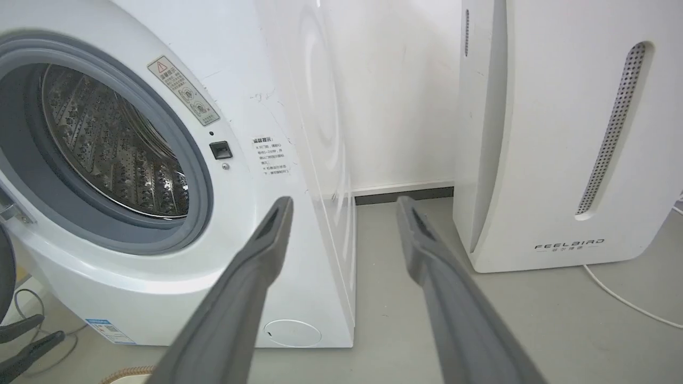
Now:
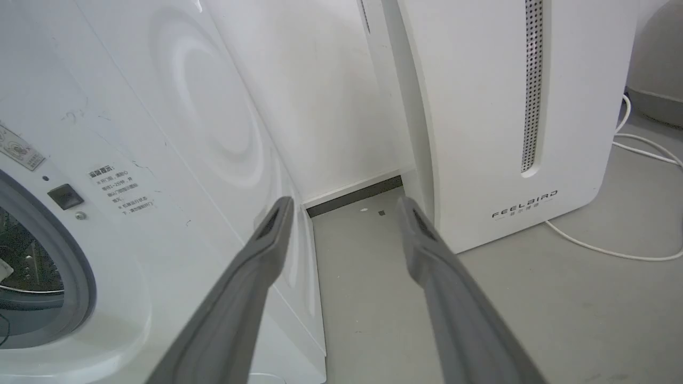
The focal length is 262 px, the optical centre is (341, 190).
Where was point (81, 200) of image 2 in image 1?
[231, 155]
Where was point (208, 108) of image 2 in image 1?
[318, 97]
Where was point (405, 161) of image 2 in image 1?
[463, 175]
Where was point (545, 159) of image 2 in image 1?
[601, 208]
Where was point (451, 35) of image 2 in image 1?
[547, 81]
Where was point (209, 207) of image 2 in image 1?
[315, 182]
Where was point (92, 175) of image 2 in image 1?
[254, 141]
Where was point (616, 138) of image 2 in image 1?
[677, 204]
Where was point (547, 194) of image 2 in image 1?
[593, 240]
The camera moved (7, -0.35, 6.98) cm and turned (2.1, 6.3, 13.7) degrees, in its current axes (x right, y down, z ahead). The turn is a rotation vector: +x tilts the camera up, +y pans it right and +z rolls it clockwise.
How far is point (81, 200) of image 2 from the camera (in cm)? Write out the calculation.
Match in image 1: (231, 155)
Lens distortion: too large to triangulate
Depth ≈ 23.8 cm
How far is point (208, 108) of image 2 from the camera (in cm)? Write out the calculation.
Match in image 1: (318, 97)
Lens distortion: small
With the camera's turn undone = (318, 97) rotated by (-2.1, -6.3, -13.7) degrees = (269, 117)
Disparity in x = 269 - 208 = 61 px
Pixels from centre = 269 - 341 = -72 px
Depth = (focal length × move right - pixels from centre × move ahead) / disparity = (262 × 7 - (-72) × 6.98) / 61 = (1834 - (-502.56)) / 61 = 2336.56 / 61 = 38.3 cm
